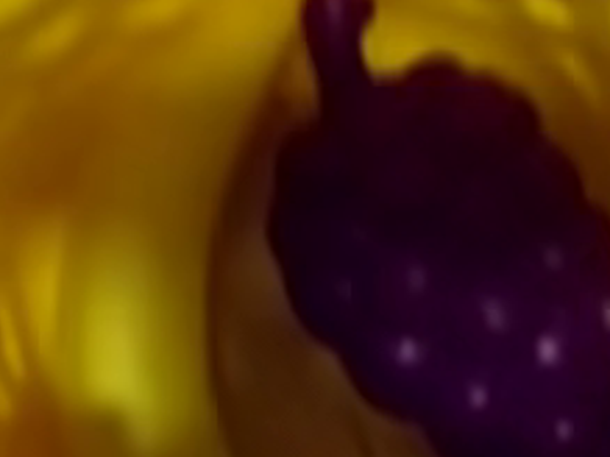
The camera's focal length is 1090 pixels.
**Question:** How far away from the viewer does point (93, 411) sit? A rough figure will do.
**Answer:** 8 in, roughly.

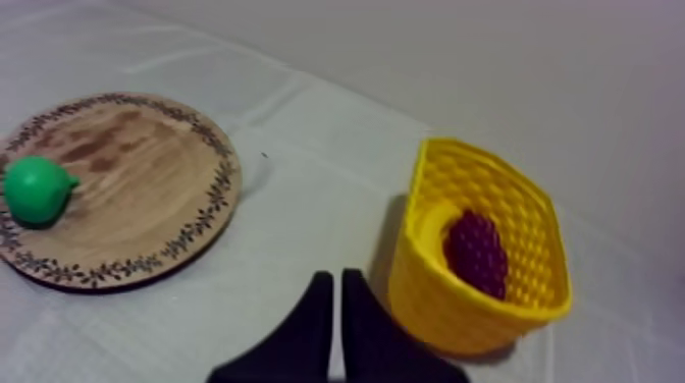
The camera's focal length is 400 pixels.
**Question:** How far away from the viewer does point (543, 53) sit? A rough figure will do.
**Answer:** 22 in, roughly.

